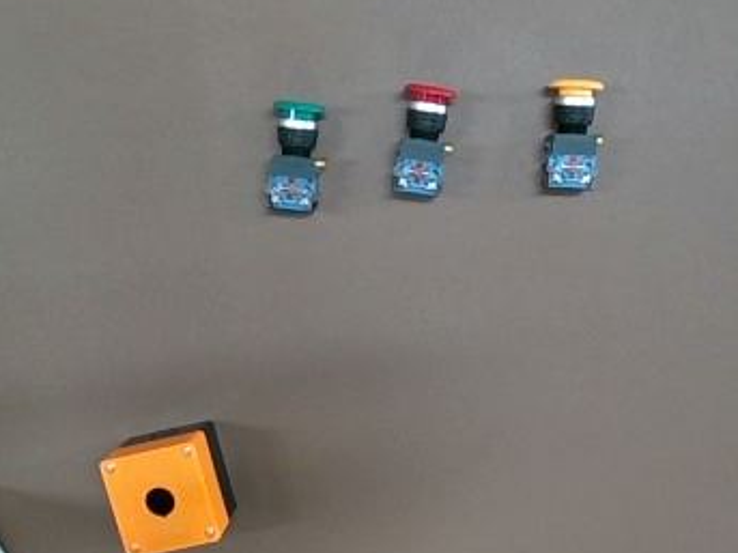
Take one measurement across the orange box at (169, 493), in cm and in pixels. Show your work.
Real size ≈ 8.6 cm
Edges: (156, 434), (181, 547)
Size in pixels = √((181 - 156)² + (547 - 434)²) = 116 px
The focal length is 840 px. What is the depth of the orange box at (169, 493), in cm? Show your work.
Depth = focal length × real size / size in pixels = 840 × 8.6 / 116 = 62.3 cm
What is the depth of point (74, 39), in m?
0.609
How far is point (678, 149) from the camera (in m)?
0.622
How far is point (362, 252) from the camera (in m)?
0.636
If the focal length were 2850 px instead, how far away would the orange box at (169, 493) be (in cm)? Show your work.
Depth = focal length × real size / size in pixels = 2850 × 8.6 / 116 = 211.3 cm
